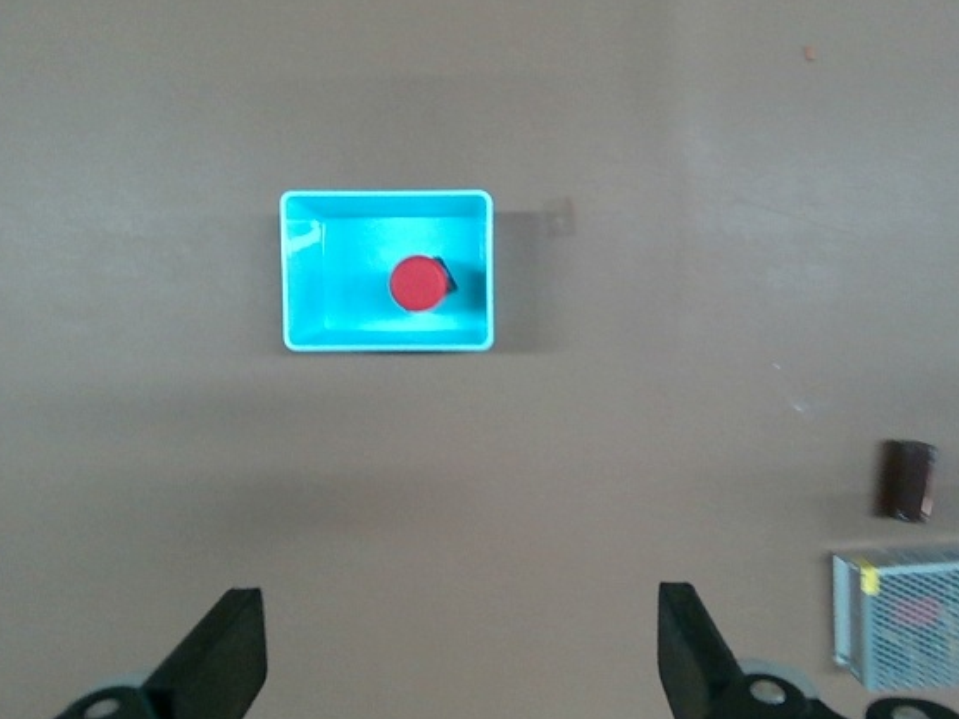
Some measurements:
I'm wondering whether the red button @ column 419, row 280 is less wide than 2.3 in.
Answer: Yep.
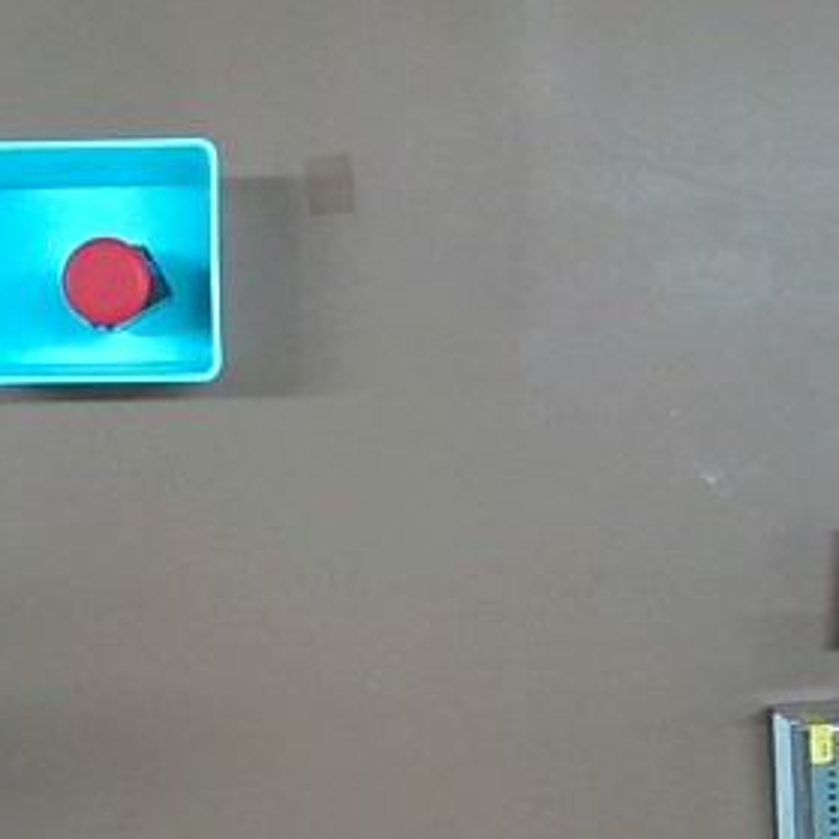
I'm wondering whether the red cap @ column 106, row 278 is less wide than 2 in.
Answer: Yep.
